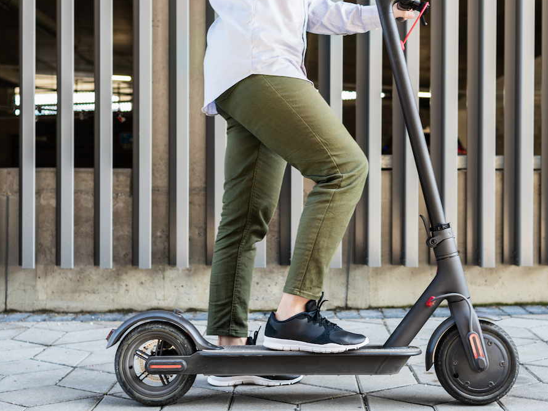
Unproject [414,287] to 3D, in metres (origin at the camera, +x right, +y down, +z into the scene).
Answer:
(0.76, 0.44, 2.96)

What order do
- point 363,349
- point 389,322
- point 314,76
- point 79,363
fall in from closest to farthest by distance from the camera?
point 363,349, point 79,363, point 389,322, point 314,76

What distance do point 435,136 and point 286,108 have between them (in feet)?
5.55

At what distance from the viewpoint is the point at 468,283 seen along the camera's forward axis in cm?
295

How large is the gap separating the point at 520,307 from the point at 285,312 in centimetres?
191

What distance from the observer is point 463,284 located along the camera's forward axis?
152 centimetres

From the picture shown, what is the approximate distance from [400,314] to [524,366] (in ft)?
3.02

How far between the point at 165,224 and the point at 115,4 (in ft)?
16.5

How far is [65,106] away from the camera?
282 centimetres

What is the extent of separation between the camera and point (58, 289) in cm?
292

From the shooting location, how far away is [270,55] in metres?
1.48

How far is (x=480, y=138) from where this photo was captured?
2904mm

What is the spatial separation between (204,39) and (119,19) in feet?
24.9

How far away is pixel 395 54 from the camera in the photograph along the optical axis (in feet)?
5.02

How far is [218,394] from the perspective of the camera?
1682 mm

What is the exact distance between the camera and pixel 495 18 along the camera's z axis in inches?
114

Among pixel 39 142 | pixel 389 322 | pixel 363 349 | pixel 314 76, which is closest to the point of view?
pixel 363 349

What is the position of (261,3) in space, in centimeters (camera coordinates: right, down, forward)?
(-4, -55, 150)

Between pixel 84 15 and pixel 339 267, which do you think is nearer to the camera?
pixel 339 267

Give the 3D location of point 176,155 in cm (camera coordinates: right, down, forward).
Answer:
(-50, -26, 285)

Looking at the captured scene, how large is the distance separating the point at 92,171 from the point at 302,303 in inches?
71.3

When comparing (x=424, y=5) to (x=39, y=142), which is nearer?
(x=424, y=5)

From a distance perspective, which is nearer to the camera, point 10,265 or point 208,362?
point 208,362
